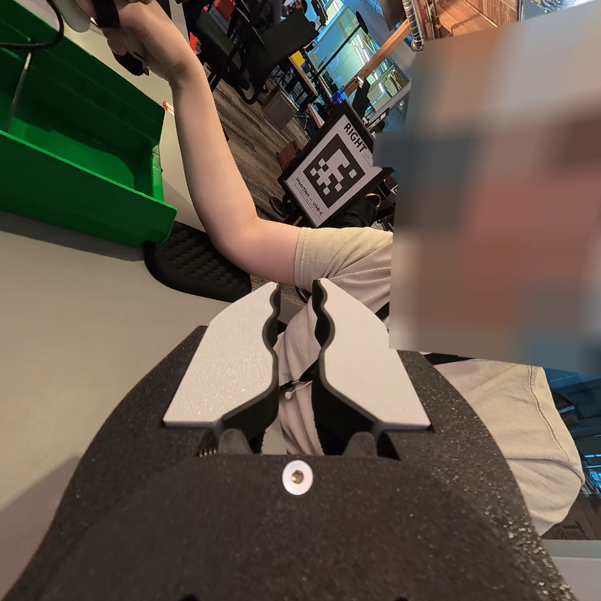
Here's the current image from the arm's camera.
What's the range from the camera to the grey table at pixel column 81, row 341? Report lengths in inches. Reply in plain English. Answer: The grey table at pixel column 81, row 341 is at a depth of 10.0 in.
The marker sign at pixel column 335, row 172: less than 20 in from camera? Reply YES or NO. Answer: NO
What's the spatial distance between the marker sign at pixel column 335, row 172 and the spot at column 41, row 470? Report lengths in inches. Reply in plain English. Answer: distance from the marker sign at pixel column 335, row 172 to the spot at column 41, row 470 is roughly 33.5 in
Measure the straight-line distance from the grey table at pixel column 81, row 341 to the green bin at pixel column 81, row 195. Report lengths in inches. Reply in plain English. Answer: distance from the grey table at pixel column 81, row 341 to the green bin at pixel column 81, row 195 is roughly 5.8 in
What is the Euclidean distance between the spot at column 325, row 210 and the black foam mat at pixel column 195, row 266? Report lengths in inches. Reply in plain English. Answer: Between the spot at column 325, row 210 and the black foam mat at pixel column 195, row 266, the distance is 22.3 in.
